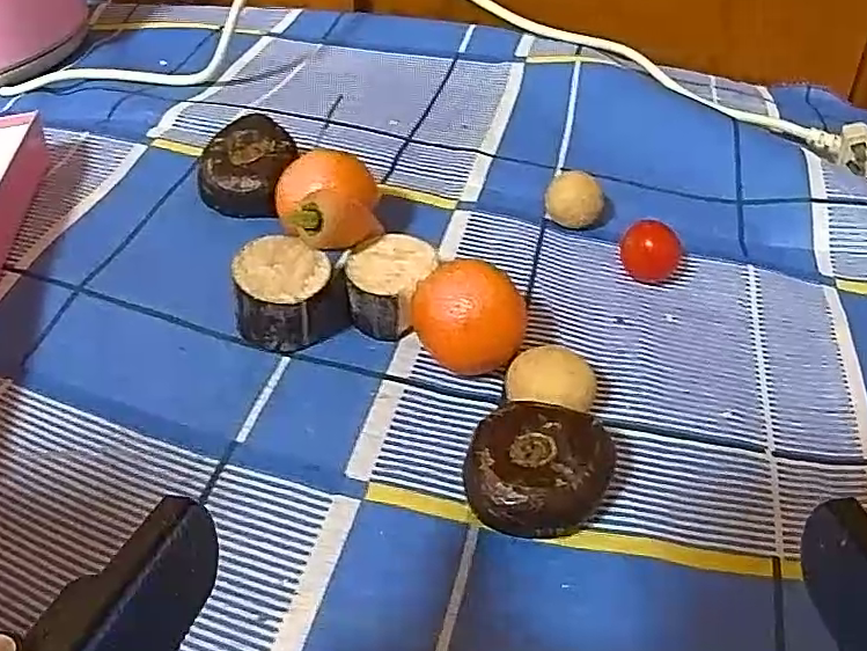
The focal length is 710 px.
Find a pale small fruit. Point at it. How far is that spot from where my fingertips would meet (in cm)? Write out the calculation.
Where the fingertips would meet: at (514, 485), depth ≈ 12.9 cm
Pale small fruit: at (545, 372), depth ≈ 21.9 cm
Forward = object depth - fingertip depth = 21.9 - 12.9 = 9.0 cm
Right of the fingertips ≈ 1.0 cm
Down from the fingertips ≈ -1.1 cm
Straight-line distance = √(forward² + right² + down²) = √(9.0² + 1.0² + (-1.1)²) = 9.1 cm
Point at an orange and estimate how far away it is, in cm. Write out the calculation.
Position in the image: (468, 309)
Opposite edges: (432, 272), (507, 361)
Size in the image = √((507 - 432)² + (361 - 272)²) = 116 px
Physical size ≈ 3.7 cm
Depth = focal length · physical size / size in the image = 710 · 3.7 / 116 = 22.6 cm
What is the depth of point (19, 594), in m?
0.148
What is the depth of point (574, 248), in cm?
30.0
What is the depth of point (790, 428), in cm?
23.5
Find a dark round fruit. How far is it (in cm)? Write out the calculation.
Position in the image: (538, 466)
Opposite edges: (468, 455), (606, 487)
Size in the image = √((606 - 468)² + (487 - 455)²) = 142 px
Physical size ≈ 3.9 cm
Depth = focal length · physical size / size in the image = 710 · 3.9 / 142 = 19.5 cm
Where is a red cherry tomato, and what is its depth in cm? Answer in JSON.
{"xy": [648, 247], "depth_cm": 27.9}
